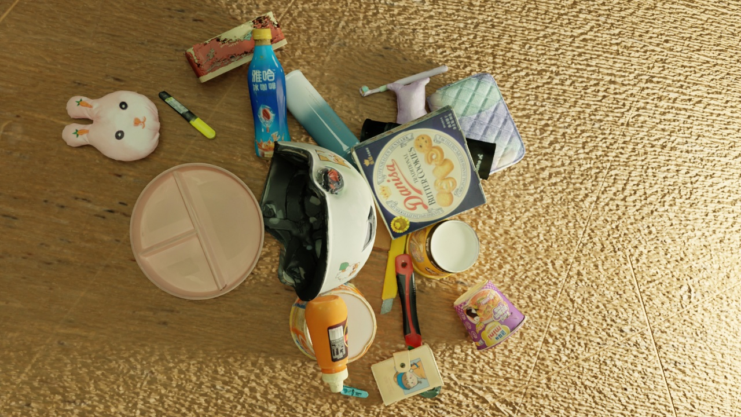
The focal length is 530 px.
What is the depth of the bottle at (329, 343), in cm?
82.8
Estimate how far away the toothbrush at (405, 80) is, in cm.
104.3
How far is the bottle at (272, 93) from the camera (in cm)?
91.6
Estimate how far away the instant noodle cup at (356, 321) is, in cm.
91.8
